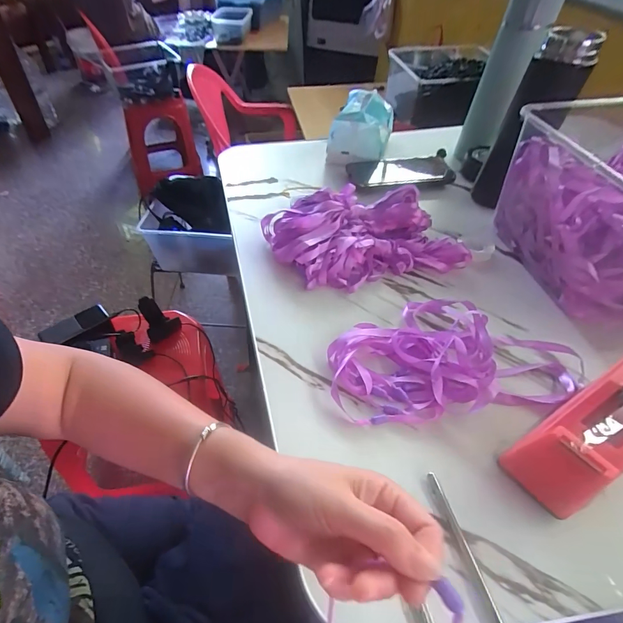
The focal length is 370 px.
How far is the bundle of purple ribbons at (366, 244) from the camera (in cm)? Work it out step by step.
Edge pixels: (261, 220), (471, 260)
Actual size ≈ 29.0 cm
Apparent size = √((471 - 261)² + (260 - 220)²) = 214 px
Distance from the camera = focal length × actual size / apparent size = 370 × 29.0 / 214 = 50.1 cm
